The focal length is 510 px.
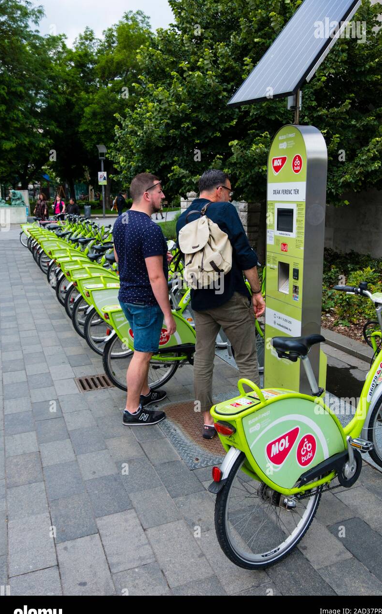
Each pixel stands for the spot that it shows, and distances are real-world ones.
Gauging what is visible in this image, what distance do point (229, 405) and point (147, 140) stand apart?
677cm

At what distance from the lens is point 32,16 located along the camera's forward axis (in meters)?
28.2

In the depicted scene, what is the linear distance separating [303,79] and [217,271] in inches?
49.4

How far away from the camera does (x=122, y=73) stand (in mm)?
34876

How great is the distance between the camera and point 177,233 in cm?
357

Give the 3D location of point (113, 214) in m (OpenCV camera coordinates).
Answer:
(-5.54, -6.62, 36.85)

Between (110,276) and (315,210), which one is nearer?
(315,210)

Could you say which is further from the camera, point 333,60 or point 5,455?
point 333,60

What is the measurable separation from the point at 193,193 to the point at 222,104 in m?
4.91

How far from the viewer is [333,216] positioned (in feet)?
32.8

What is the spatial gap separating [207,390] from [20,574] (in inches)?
65.6

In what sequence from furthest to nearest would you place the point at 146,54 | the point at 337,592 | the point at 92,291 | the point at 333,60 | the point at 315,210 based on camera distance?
the point at 146,54
the point at 333,60
the point at 92,291
the point at 315,210
the point at 337,592

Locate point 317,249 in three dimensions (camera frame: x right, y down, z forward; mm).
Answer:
(798, -361, 3214)

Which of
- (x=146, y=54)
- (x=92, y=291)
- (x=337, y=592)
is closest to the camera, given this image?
(x=337, y=592)

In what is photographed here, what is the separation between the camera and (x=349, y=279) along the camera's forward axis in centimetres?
713

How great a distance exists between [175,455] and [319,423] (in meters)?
1.33

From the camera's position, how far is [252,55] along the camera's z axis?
25.1 feet

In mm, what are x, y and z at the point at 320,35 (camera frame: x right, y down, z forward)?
(793, -1665, 3124)

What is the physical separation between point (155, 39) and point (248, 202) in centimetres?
343

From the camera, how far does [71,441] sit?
3816mm

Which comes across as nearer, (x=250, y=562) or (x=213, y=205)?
(x=250, y=562)

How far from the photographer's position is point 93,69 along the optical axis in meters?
36.4

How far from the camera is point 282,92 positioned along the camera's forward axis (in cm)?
305
